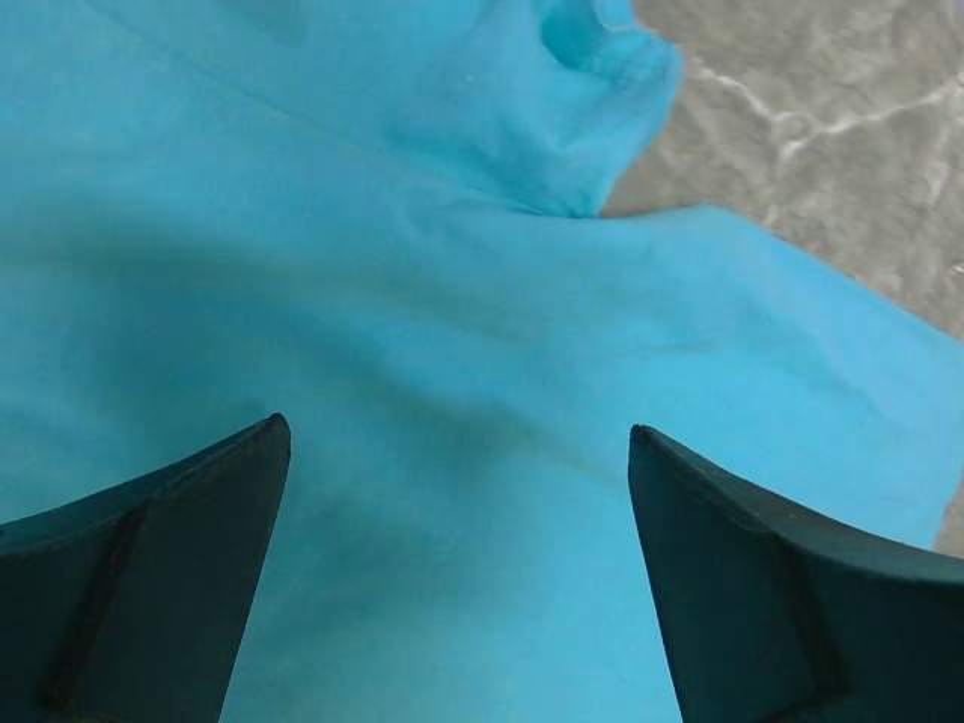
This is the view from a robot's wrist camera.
the teal cloth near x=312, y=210 offset from the gripper tips along pointing direction - 0.064 meters
side shift to align with the teal cloth - left by 0.044 meters
